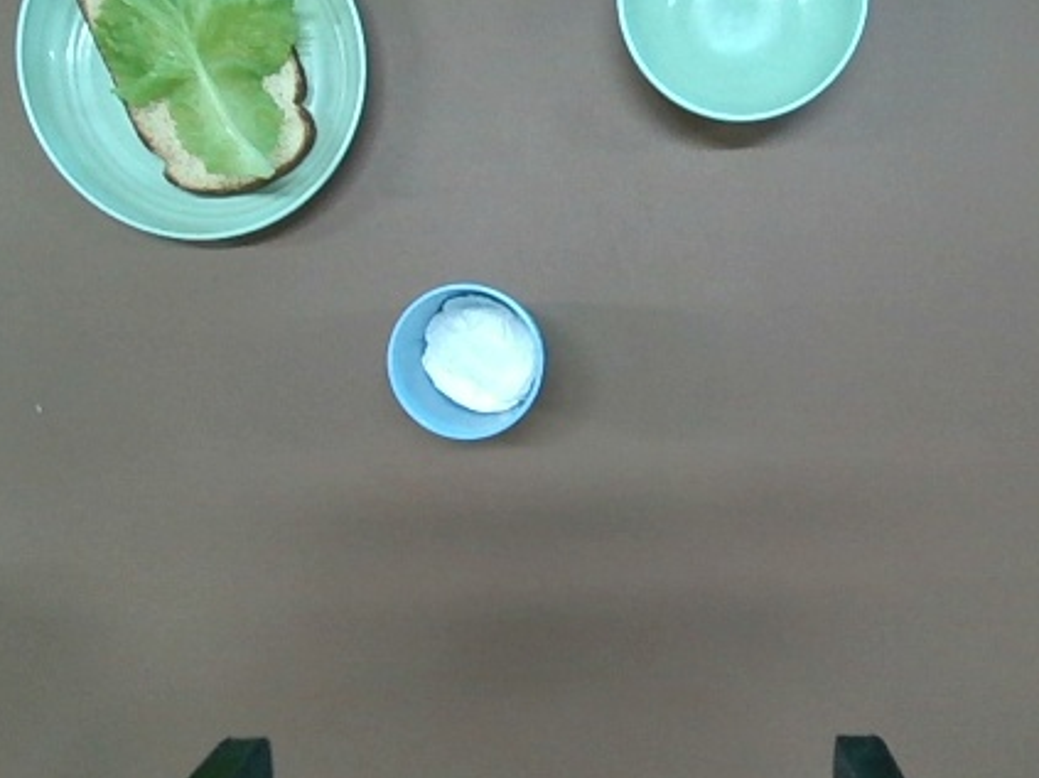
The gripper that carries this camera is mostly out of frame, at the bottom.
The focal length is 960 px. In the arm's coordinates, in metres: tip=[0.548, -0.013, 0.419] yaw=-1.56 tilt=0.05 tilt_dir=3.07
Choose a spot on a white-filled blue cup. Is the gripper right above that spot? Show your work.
White-filled blue cup: at (453, 423)
Spot straight below the gripper: (604, 402)
Gap right in the picture ~ -0.081 m
Gap up in the picture ~ 0.000 m
Picture right, in the arm's axes = (cos(yaw), sin(yaw)) = (cos(-1.56), sin(-1.56)) = (0.011, -1.000)
Picture up, in the arm's axes = (-sin(yaw), cos(yaw)) = (1.000, 0.011)
Move = gap right * picture right + gap up * picture up = -0.081 * (0.011, -1.000) + 0.000 * (1.000, 0.011) = (-0.001, 0.081) m
Goal = tip + move = (0.548, -0.013) + (-0.001, 0.081) = (0.547, 0.068) m
Length of the move = sqrt((-0.001)**2 + 0.081**2) = 0.081 m
Lined up (within 0.02 m)? 0.081 >= 0.02, so no
